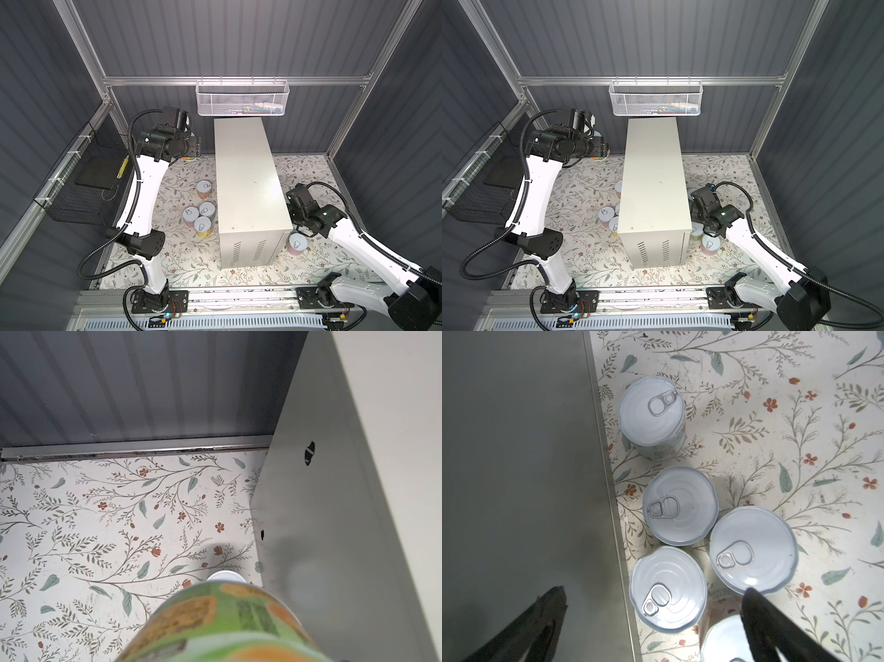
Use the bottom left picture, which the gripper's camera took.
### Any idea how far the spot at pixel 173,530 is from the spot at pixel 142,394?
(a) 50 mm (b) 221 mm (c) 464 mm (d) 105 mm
(b) 221 mm

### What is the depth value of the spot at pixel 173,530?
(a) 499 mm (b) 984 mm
(a) 499 mm

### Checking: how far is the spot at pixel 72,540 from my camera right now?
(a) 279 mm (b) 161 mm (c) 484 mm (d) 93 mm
(c) 484 mm

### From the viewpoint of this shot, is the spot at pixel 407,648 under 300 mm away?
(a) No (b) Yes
(b) Yes

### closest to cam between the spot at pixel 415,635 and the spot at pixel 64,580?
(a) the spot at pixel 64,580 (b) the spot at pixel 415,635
(b) the spot at pixel 415,635

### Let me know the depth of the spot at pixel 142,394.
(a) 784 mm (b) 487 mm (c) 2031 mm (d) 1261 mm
(b) 487 mm

